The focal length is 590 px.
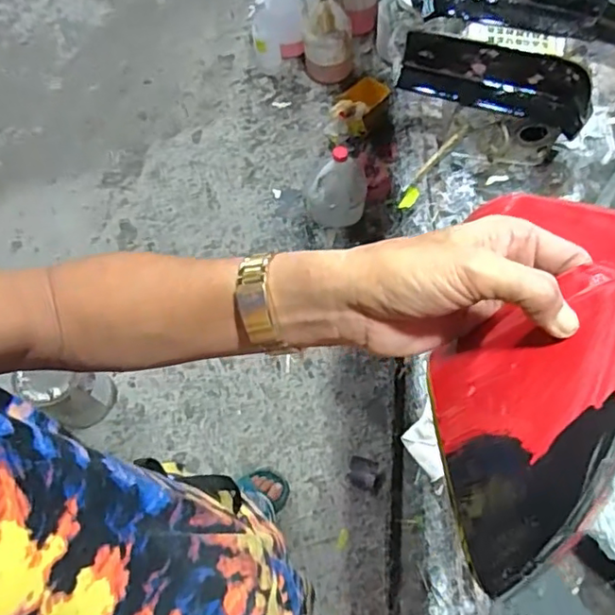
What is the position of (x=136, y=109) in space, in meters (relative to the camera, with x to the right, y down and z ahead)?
(-0.547, -0.635, 1.910)

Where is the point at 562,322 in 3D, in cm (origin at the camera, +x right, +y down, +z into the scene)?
(11.7, 0.7, 26.7)

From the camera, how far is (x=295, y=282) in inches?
12.20

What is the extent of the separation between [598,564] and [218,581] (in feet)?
1.308

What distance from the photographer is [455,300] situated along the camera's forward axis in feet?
0.890

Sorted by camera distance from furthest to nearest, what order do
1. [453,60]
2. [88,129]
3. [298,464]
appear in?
[88,129] → [298,464] → [453,60]

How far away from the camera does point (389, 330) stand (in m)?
0.300

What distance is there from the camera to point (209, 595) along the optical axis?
37.1 centimetres

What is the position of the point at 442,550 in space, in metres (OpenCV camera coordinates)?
(0.152, 0.273, 0.652)

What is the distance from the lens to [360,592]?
1.270 m

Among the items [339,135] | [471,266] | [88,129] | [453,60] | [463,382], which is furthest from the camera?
[88,129]

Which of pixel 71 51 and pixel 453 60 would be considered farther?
pixel 71 51

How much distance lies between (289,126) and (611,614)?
5.240 feet

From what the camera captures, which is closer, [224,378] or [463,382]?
[463,382]

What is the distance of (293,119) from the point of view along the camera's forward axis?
73.58 inches

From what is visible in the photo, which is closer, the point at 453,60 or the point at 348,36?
the point at 453,60

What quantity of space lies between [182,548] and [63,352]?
14.6 centimetres

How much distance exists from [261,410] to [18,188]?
1036 millimetres

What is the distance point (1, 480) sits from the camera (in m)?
0.269

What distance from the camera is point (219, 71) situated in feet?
6.372

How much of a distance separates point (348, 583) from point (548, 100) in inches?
41.08

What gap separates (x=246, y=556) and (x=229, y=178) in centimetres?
146.9

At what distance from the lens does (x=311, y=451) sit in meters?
1.431
